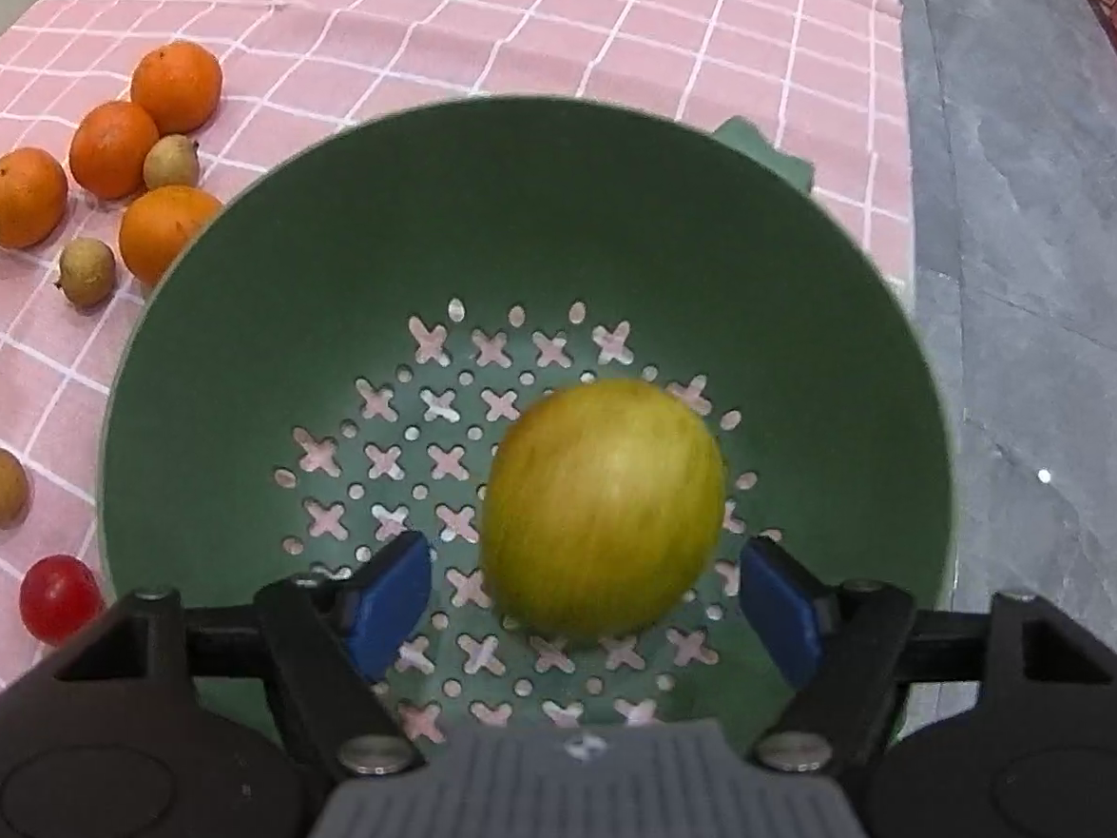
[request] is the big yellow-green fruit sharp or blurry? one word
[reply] Blurry
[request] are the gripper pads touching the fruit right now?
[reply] no, gap on both sides
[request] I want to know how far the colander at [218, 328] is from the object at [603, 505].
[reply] 109 mm
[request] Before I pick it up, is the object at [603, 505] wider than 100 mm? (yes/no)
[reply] no
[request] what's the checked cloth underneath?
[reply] the green basket and loose fruit
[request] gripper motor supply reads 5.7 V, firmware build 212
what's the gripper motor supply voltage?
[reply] The gripper motor supply is at 5.7 V.
